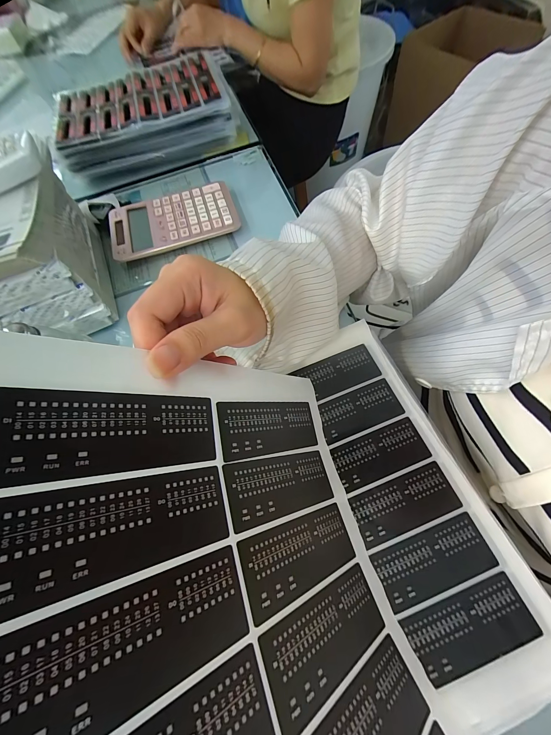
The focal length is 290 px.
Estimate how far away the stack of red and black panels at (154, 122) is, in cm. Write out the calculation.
Edges: (54, 145), (227, 89)
True size ≈ 32.0 cm
Size in pixels = √((227 − 54)² + (145 − 89)²) = 182 px
Distance = focal length × true size / size in pixels = 290 × 32.0 / 182 = 51.0 cm
